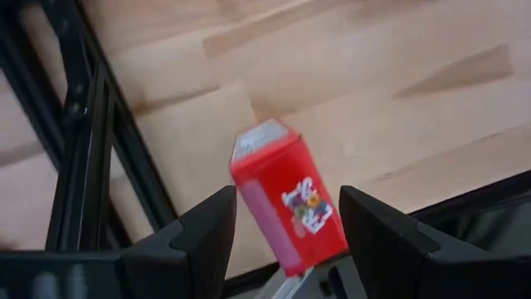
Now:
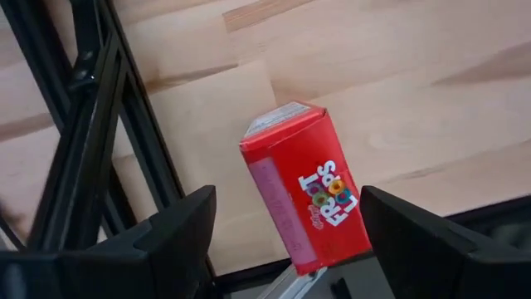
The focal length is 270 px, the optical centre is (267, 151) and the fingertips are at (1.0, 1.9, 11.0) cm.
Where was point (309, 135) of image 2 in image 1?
[288, 158]
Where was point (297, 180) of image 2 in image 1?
[281, 196]
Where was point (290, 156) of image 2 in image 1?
[273, 176]
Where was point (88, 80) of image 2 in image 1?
[81, 114]
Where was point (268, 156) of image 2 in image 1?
[254, 177]
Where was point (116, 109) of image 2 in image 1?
[109, 140]
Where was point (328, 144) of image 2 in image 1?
[305, 163]
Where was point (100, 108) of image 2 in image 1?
[95, 142]
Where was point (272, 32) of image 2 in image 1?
[249, 56]
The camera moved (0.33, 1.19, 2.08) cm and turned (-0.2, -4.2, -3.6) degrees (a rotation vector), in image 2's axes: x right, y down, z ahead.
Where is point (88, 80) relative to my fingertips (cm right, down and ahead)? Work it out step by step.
Same point in image 1: (81, 114)
Lens distortion: small
Corrected for the turn = (81, 114) rotated by (0.2, 4.2, 3.6) degrees = (111, 104)
Parallax in y = 104 - 80 = 24 px
Pixels from centre = 104 - 151 = -47 px
Depth = (focal length × move down - pixels from centre × move ahead) / parallax = (270 × 1.19 - (-47) × 2.08) / 24 = (321.3 - (-97.76)) / 24 = 419.06 / 24 = 17.5 cm
Right of the camera ≈ -11.8 cm
Down from the camera ≈ -4.7 cm
Offset = (right, down, depth) - fingertips = (-11.8, -4.7, 17.5) - (1.0, 1.9, 11.0) = (-12.8, -6.6, 6.5) cm
Would closing now pinch that exact spot? no
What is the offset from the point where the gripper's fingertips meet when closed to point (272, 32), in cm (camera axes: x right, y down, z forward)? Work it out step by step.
Same point in image 1: (249, 56)
Lens distortion: small
Corrected for the turn = (249, 56) rotated by (0.2, 4.2, 3.6) degrees = (275, 55)
Parallax in y = 55 - 32 = 23 px
Pixels from centre = 55 - 151 = -96 px
Depth = (focal length × move down - pixels from centre × move ahead) / parallax = (270 × 1.19 - (-96) × 2.08) / 23 = (321.3 - (-199.68)) / 23 = 520.98 / 23 = 22.7 cm
Right of the camera = (x - centre x) × depth / focal length = (272 - 267) × 22.7 / 270 = 0.4 cm
Down from the camera = (y - centre y) × depth / focal length = (32 - 151) × 22.7 / 270 = -10.0 cm
Offset = (right, down, depth) - fingertips = (0.4, -10.0, 22.7) - (1.0, 1.9, 11.0) = (-0.6, -11.9, 11.7) cm
Would closing now pinch that exact spot? no
